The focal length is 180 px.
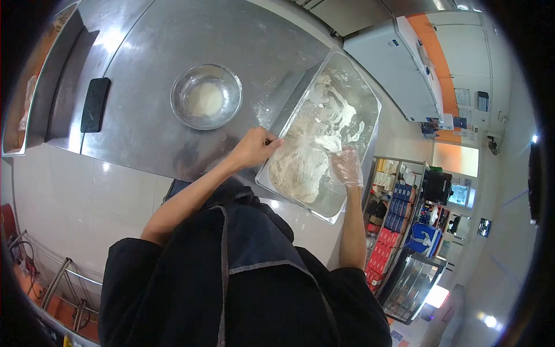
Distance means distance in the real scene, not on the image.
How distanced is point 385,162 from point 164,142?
2.238 meters

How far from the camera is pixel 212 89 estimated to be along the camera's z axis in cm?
43.6

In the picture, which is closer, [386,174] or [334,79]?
[334,79]

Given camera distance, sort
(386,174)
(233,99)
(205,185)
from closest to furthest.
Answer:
(205,185) → (233,99) → (386,174)

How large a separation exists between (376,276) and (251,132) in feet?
7.164

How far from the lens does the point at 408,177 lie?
5.772 feet

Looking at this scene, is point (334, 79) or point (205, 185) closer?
point (205, 185)

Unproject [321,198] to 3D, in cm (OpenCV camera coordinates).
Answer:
(18.3, 6.3, 63.0)

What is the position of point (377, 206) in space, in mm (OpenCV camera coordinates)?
(1462, 343, 2121)

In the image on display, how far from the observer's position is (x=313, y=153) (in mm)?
634

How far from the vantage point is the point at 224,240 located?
25.0 cm

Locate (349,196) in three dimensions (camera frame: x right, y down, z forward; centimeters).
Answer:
(19.4, 3.6, 40.8)

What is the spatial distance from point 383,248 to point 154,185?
2303 mm

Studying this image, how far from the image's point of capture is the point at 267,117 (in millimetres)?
534

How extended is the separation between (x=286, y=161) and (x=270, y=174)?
3.23 inches

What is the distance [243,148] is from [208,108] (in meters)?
0.207

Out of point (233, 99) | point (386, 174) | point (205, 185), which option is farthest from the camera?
point (386, 174)

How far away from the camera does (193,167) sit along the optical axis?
1.536 feet

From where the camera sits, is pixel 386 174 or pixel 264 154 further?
pixel 386 174

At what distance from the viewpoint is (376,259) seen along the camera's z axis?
1685 millimetres

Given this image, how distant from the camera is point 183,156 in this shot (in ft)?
1.451

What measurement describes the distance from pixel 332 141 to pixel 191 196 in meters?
0.358

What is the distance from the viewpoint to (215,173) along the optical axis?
337mm
